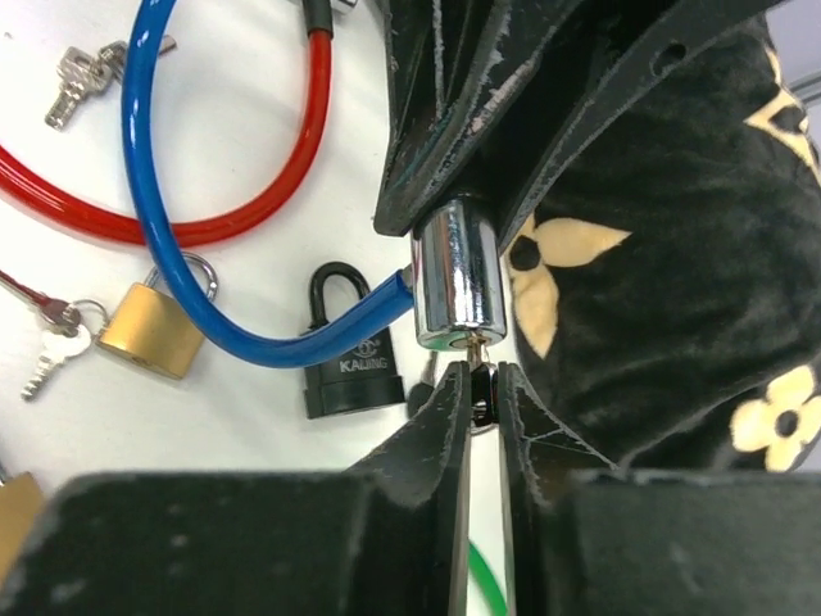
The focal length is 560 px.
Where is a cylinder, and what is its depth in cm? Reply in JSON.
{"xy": [456, 247], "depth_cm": 14.4}
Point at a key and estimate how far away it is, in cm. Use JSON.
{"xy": [85, 73], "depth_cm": 25.2}
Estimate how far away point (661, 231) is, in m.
0.39
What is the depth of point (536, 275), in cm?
44.9
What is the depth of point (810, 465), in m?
0.59
